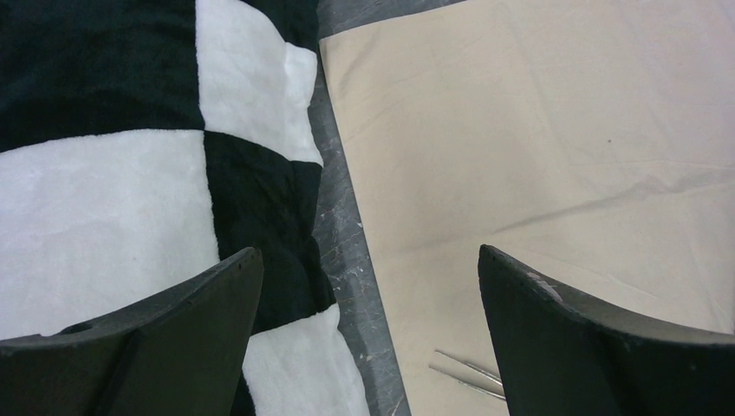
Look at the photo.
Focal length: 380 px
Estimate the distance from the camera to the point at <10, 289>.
~214 mm
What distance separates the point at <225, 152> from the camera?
~279 mm
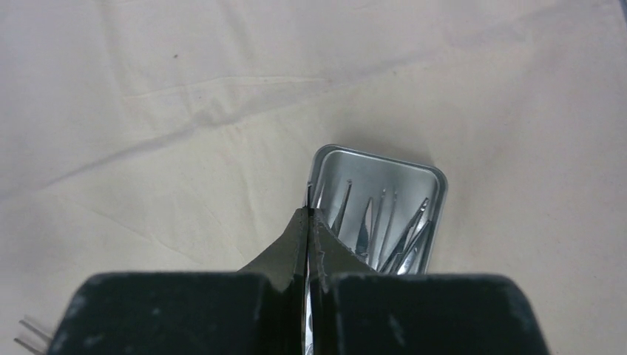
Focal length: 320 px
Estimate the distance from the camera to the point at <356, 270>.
~77 mm
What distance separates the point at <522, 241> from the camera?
~208 mm
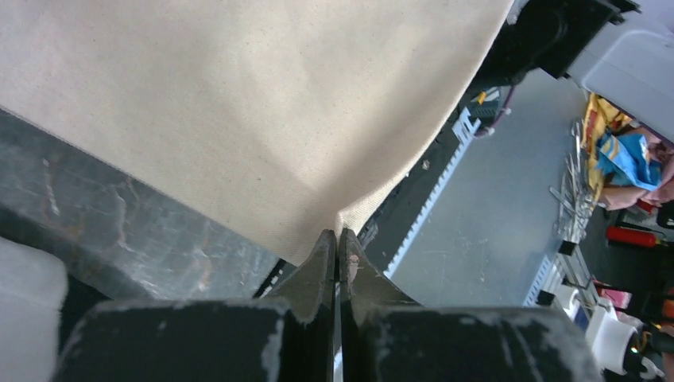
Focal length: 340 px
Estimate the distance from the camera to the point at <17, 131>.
~187 mm
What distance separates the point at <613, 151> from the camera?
~634 mm
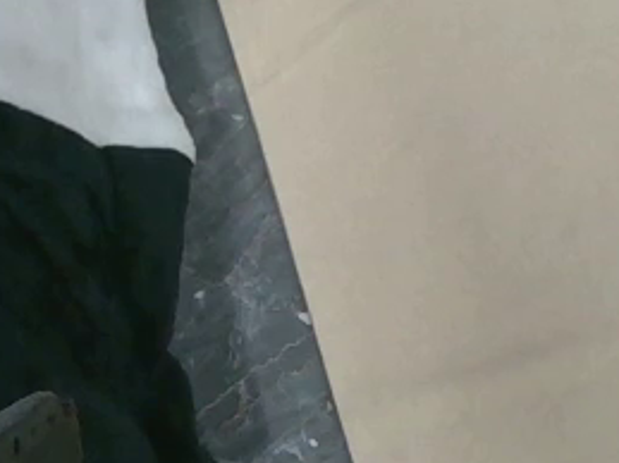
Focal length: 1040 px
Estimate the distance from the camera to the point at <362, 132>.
~436 mm
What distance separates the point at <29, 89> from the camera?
~327 mm
